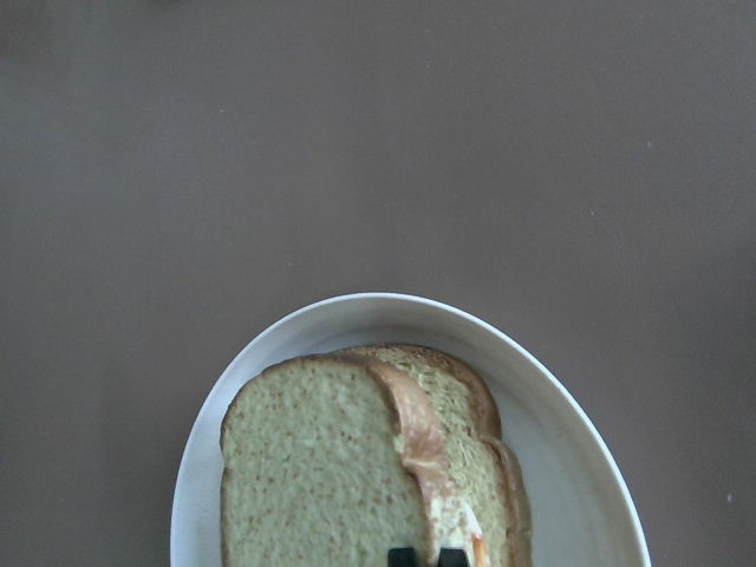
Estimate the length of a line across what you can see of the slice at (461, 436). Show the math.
Physical size ≈ 8.5 cm
Opposite edges: (398, 345), (530, 536)
Size in pixels = √((530 − 398)² + (536 − 345)²) = 232 px
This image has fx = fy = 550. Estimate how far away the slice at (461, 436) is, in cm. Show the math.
Distance from the camera = focal length × physical size ÷ size in pixels = 550 × 8.5 ÷ 232 = 20.2 cm
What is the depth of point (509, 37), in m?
0.235
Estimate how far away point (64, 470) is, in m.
0.340
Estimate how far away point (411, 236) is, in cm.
24.5
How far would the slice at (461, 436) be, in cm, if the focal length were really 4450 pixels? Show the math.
Distance from the camera = focal length × physical size ÷ size in pixels = 4450 × 8.5 ÷ 232 = 163.0 cm
